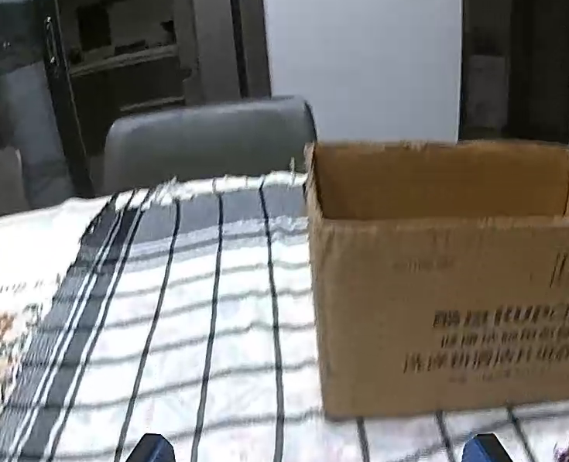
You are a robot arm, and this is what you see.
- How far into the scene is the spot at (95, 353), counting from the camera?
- About 16.0 in.
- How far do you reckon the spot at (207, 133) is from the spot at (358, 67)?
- About 30.6 in.
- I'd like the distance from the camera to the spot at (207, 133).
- About 31.0 in.
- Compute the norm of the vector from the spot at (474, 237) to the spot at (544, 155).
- About 7.1 in.
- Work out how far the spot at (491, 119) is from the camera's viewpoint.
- About 132.9 in.
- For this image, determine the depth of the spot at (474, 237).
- About 9.2 in.
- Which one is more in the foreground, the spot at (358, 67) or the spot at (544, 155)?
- The spot at (544, 155).
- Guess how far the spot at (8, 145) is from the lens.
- About 62.8 in.
